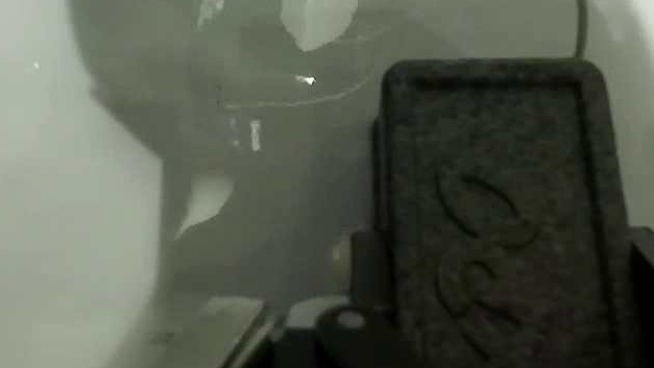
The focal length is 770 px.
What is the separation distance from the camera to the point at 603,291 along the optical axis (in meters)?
0.146

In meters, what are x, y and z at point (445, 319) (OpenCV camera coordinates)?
(0.023, 0.026, 0.143)

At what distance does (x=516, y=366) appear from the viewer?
5.49 inches

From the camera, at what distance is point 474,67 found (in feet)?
0.547

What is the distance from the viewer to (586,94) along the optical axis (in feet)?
0.544

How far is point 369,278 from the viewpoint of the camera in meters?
0.138

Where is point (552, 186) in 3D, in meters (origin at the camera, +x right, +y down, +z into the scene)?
(0.047, 0.000, 0.157)

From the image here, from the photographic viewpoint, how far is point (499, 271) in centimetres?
14.8

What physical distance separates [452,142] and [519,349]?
0.151ft

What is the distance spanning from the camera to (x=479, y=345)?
0.141 meters

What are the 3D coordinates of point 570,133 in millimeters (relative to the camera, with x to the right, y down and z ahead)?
(53, -11, 164)

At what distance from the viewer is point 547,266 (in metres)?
0.149

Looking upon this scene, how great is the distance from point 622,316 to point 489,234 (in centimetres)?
3.0

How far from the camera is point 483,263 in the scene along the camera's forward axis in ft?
0.489
